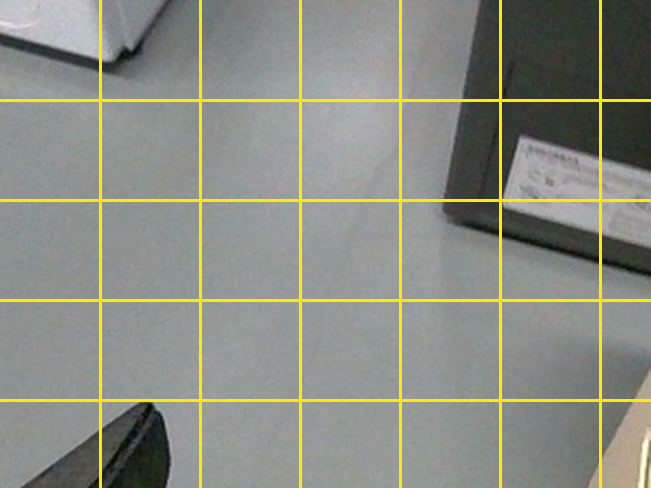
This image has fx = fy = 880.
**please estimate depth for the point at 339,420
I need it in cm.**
63

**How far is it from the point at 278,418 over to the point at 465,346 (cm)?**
15

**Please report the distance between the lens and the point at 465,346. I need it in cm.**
67

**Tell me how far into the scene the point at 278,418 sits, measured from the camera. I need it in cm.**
63

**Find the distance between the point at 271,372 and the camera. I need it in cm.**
66

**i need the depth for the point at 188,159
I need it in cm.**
78

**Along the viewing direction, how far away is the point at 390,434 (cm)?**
62

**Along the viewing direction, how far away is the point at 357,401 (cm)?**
64

